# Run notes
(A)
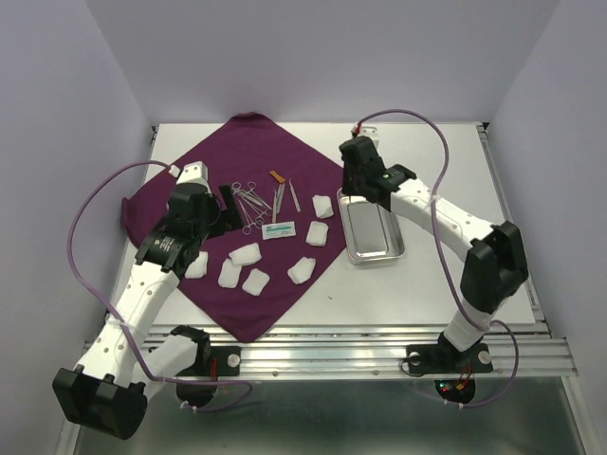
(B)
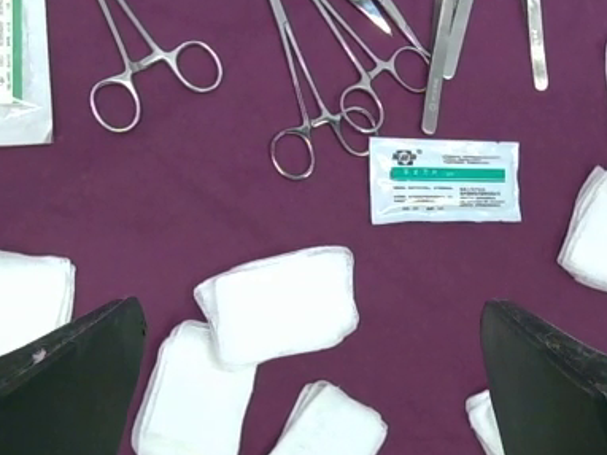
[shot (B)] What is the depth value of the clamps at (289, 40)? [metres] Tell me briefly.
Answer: It's about 0.345 meters away.
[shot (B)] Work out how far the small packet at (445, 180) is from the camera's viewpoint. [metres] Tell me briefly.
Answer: I'd estimate 0.357 meters.
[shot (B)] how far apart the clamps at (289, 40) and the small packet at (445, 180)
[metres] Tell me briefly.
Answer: About 0.118 meters apart.
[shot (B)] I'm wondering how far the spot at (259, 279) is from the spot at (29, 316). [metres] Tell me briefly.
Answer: It comes to 0.111 meters.
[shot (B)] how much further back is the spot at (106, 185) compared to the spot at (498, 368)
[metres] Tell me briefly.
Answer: 0.187 meters farther.
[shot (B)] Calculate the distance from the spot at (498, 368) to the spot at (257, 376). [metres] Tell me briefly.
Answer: My estimate is 0.215 meters.
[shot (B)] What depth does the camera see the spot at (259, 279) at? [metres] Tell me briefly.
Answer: 0.323 meters, roughly.
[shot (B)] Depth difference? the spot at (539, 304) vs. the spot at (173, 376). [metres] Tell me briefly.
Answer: Roughly 0.055 meters.
